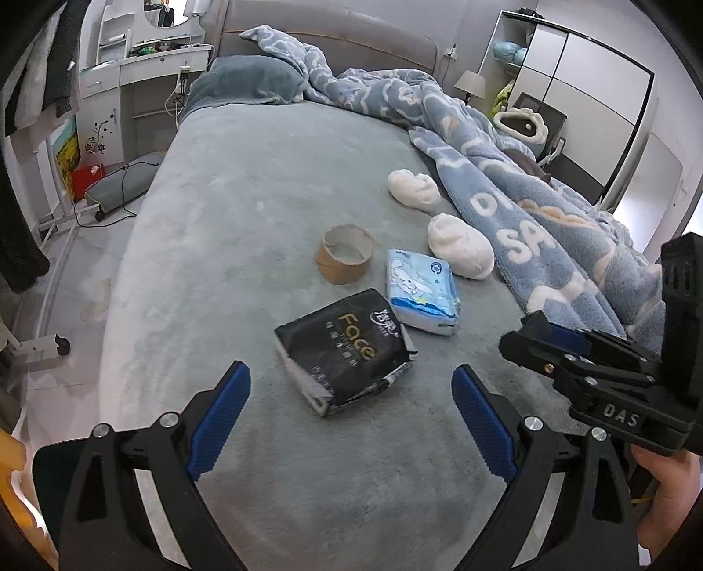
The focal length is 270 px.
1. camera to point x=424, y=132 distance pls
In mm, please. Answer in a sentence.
The range from the camera to point x=424, y=132 is 558 millimeters.
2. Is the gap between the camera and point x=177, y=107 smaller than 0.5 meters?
Nope
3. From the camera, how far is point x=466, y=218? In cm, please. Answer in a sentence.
From the lens, point x=466, y=218 is about 31.8 centimeters away.
